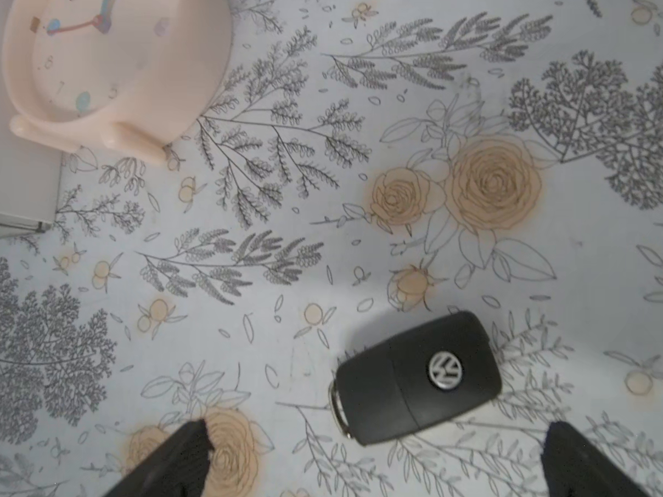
From the look of it, the car key is 14 cm from the camera.
With the gripper as reference, the car key sits to the right.
